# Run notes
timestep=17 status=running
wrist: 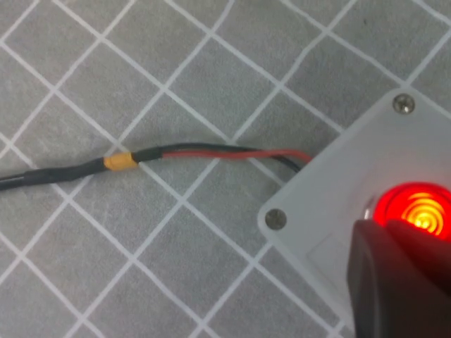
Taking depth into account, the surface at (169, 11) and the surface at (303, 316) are 18.3 cm apart.
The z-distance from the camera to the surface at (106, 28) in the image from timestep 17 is 25.3 cm.
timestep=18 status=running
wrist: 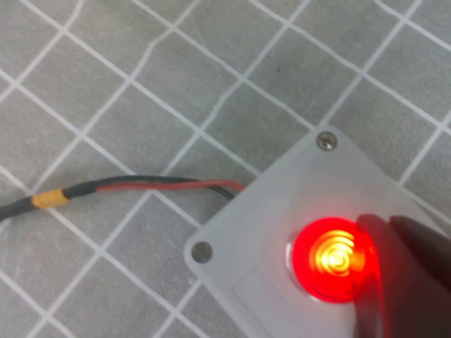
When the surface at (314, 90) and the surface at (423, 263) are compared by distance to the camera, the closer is the surface at (423, 263).
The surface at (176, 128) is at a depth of 22.9 cm.
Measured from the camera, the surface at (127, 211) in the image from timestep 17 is 23.2 cm away.
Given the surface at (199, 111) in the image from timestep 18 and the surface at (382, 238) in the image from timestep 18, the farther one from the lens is the surface at (199, 111) in the image from timestep 18.
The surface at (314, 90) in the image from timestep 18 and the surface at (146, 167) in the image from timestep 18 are 9.9 cm apart.
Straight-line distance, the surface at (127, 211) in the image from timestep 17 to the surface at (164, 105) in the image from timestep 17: 6.2 cm.
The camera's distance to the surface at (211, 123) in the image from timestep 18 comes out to 22.8 cm.
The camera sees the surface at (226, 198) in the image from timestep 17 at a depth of 22.4 cm.
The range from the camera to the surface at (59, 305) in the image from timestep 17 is 23.0 cm.
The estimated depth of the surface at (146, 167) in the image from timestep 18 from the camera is 22.5 cm.
